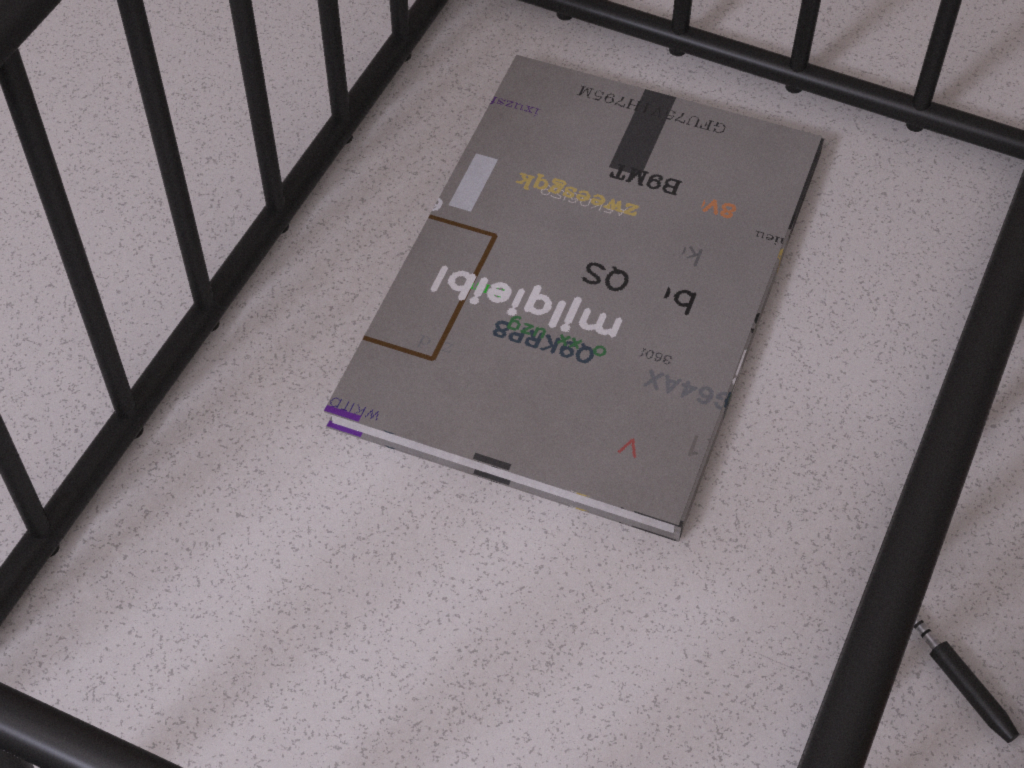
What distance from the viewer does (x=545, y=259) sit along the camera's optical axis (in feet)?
1.900

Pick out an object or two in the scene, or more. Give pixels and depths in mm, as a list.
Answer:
- book (583, 295): 570 mm

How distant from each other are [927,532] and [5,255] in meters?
0.392

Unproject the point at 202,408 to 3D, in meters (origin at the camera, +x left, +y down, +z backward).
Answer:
(0.106, 0.008, -0.554)

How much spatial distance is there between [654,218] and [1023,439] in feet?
0.496

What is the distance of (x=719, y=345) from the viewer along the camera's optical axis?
557 millimetres

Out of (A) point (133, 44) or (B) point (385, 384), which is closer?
(A) point (133, 44)

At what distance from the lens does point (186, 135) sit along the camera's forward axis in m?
0.628

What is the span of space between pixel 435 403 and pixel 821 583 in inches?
5.49

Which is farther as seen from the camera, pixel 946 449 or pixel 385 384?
pixel 385 384

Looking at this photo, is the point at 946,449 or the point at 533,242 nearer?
the point at 946,449

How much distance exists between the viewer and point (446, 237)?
58.5 centimetres

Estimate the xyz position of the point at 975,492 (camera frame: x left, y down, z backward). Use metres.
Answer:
(-0.153, 0.036, -0.535)

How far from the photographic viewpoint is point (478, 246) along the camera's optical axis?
583 mm

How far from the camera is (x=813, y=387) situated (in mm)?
560

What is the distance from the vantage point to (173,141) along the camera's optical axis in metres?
0.497

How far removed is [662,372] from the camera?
1.806ft

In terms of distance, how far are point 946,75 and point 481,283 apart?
0.717 ft
